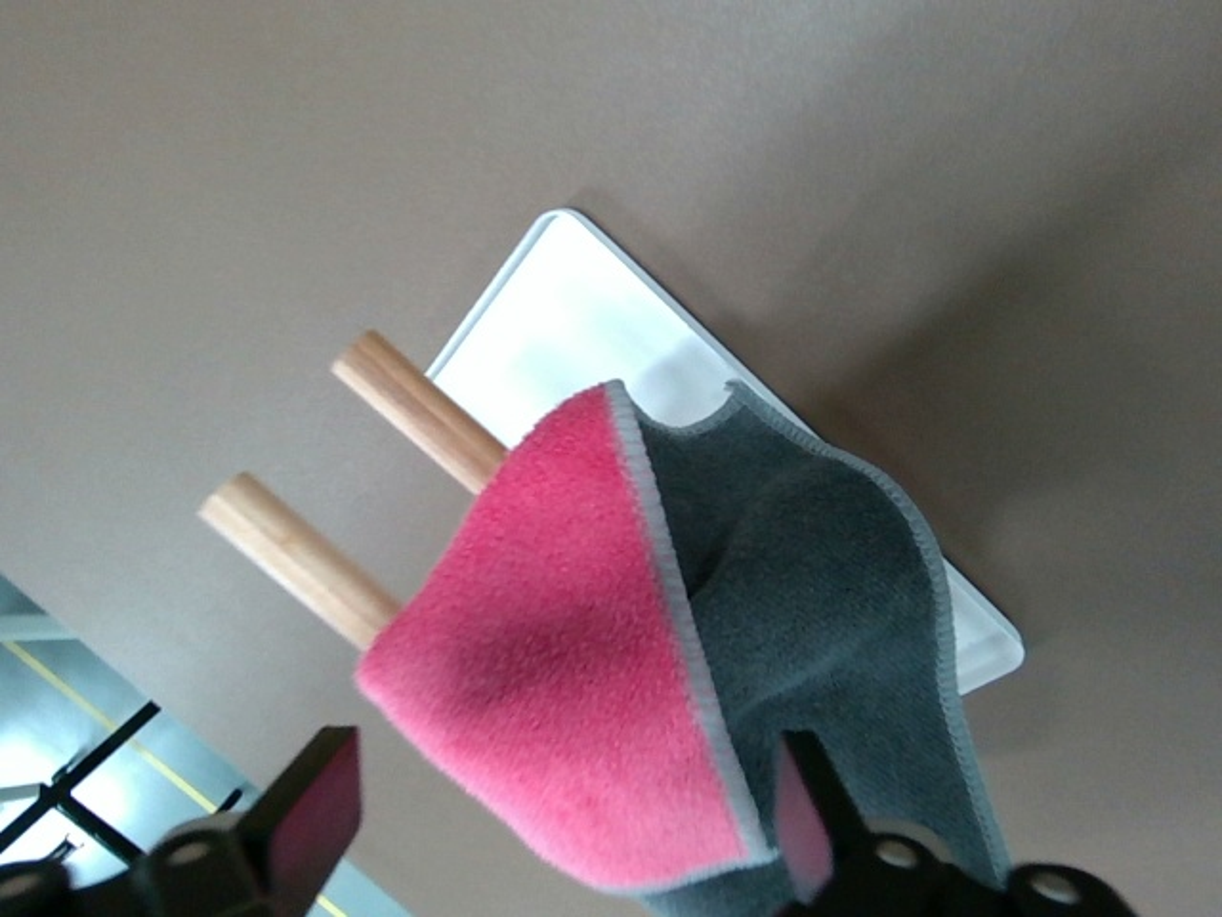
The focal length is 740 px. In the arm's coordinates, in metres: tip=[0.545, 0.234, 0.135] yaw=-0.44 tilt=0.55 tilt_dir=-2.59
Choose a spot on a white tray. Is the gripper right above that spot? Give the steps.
White tray: pixel (569, 316)
Spot straight below the gripper: (577, 732)
Offset right in the image ≈ -0.053 m
Offset up in the image ≈ 0.045 m
Image right, in the arm's axes = (cos(yaw), sin(yaw)) = (cos(-0.44), sin(-0.44)) = (0.905, -0.426)
Image up, in the arm's axes = (-sin(yaw), cos(yaw)) = (0.426, 0.905)
Move = offset right × image right + offset up × image up = -0.053 × (0.905, -0.426) + 0.045 × (0.426, 0.905) = (-0.029, 0.063) m
Goal = tip + move = (0.545, 0.234) + (-0.029, 0.063) = (0.516, 0.297) m
Length of the move = √((-0.029)² + 0.063²) = 0.069 m
Lined up (within 0.02 m)? 0.069 ≥ 0.02, so no
